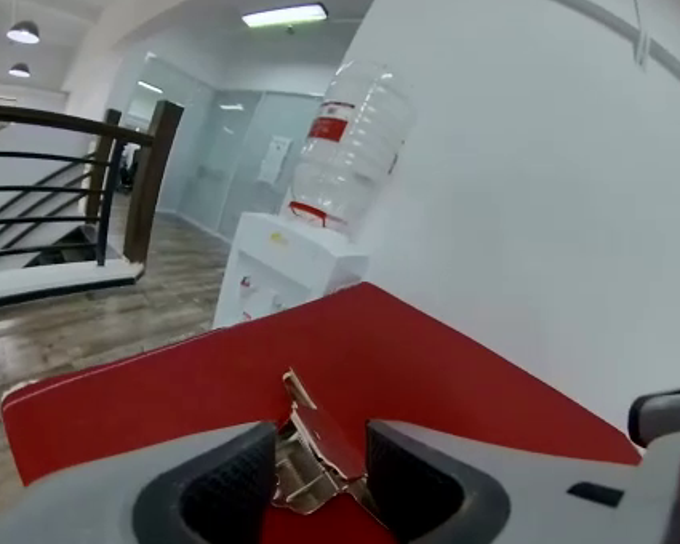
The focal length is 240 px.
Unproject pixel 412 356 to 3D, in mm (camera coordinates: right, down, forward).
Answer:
(128, 145, 399)

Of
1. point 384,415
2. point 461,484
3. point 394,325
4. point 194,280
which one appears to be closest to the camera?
point 461,484

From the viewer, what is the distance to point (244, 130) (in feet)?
11.128

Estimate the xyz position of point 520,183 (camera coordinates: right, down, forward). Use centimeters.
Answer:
(52.7, -27.3, 61.4)

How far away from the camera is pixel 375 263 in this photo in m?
0.781

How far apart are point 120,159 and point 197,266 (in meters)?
1.310

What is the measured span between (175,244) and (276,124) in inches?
85.73

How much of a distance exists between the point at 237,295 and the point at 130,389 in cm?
50.2

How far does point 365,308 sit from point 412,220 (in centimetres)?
35.0

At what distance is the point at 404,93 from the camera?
547 mm

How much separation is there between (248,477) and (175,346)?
17.7 cm

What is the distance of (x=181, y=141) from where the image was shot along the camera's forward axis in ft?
11.468

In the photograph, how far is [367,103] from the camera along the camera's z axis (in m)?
0.531

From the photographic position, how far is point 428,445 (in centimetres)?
7.6

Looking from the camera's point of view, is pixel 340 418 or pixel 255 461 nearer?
pixel 255 461

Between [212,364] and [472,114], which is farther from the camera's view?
[472,114]

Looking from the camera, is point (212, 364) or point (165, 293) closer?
point (212, 364)

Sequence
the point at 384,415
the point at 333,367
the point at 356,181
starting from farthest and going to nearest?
the point at 356,181, the point at 333,367, the point at 384,415

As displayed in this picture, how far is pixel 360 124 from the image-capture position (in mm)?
541

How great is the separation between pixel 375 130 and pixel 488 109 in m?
0.412

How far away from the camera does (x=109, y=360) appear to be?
0.802 m

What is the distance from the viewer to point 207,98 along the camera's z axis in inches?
136.31

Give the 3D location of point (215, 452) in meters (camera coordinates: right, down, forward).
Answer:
(-0.044, 0.064, 0.065)
